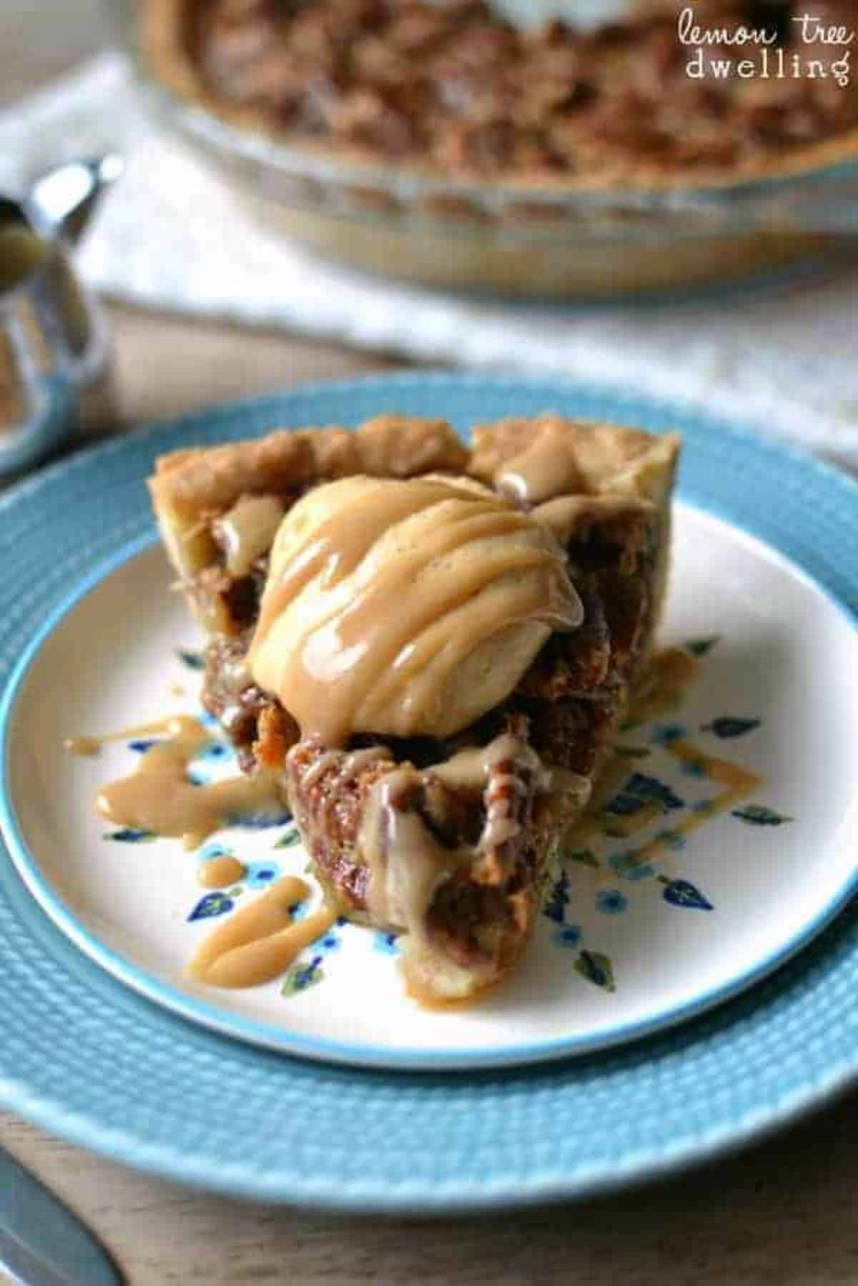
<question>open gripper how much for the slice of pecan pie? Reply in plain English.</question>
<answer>Around 0.098 metres across.</answer>
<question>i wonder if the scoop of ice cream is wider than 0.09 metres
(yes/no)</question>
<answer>No</answer>
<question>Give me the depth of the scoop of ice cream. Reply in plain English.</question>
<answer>The depth is 0.436 metres.</answer>
